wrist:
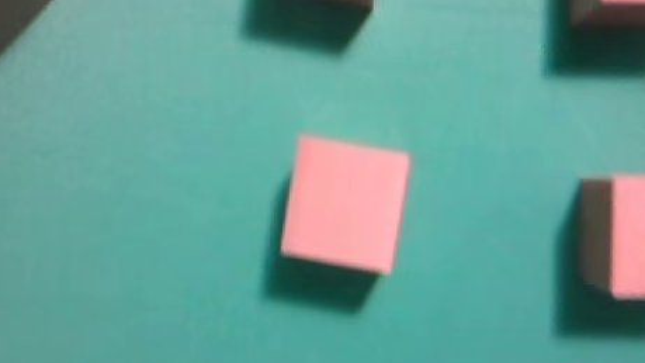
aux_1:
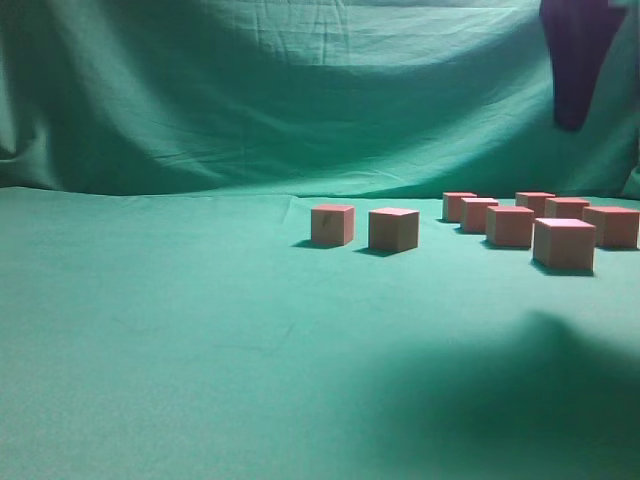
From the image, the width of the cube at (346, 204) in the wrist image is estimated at 3 cm.
